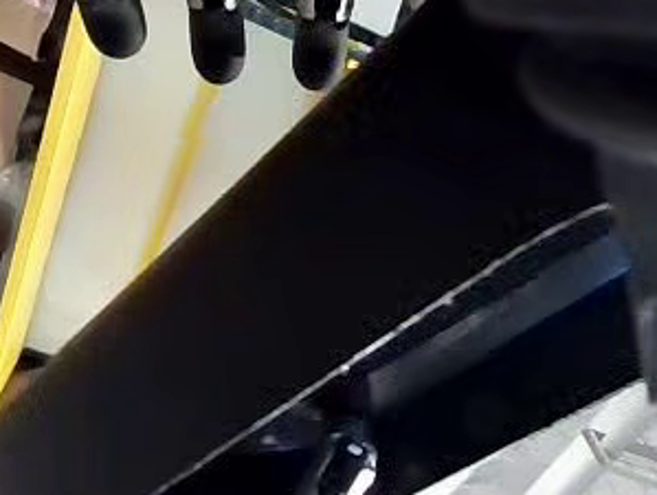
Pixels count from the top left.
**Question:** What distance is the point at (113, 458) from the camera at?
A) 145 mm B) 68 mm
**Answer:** A) 145 mm

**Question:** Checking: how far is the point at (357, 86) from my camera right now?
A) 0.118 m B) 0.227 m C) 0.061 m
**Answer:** A) 0.118 m

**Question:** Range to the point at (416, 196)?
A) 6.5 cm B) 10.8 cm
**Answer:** B) 10.8 cm

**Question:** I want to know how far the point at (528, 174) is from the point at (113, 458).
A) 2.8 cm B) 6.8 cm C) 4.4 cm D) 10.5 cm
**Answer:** D) 10.5 cm

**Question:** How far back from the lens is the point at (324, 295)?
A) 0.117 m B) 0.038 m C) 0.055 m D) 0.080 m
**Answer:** A) 0.117 m

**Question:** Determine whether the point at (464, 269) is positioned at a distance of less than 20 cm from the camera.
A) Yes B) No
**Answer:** A) Yes

